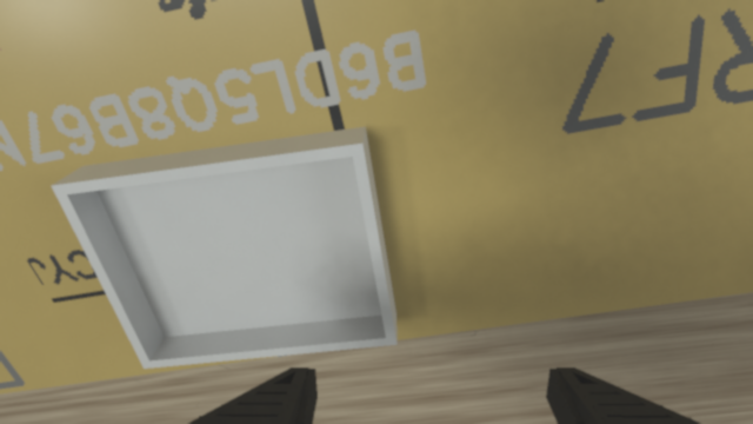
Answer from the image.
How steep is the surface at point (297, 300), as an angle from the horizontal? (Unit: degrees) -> 0 deg
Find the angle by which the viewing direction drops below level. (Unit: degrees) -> 63 deg
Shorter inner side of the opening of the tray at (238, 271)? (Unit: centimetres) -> 7.3 cm
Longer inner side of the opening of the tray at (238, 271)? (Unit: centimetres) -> 9.5 cm
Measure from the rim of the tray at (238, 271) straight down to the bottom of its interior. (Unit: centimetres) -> 1.4 cm
